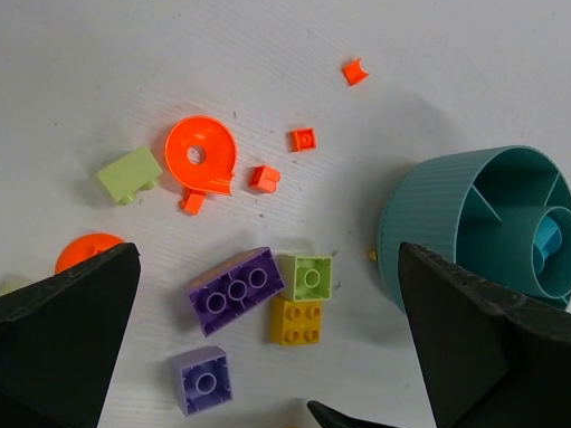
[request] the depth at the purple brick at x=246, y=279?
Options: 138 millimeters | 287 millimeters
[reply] 287 millimeters
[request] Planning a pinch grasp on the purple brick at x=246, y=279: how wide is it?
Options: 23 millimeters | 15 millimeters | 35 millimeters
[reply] 35 millimeters
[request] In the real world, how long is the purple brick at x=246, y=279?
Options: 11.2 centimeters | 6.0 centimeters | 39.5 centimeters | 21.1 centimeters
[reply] 6.0 centimeters
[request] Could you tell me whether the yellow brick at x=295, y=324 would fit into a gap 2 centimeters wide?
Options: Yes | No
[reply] No
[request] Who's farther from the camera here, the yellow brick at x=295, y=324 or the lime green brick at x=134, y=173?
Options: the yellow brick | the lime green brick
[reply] the yellow brick
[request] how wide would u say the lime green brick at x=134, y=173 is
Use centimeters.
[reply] 2.1 centimeters.
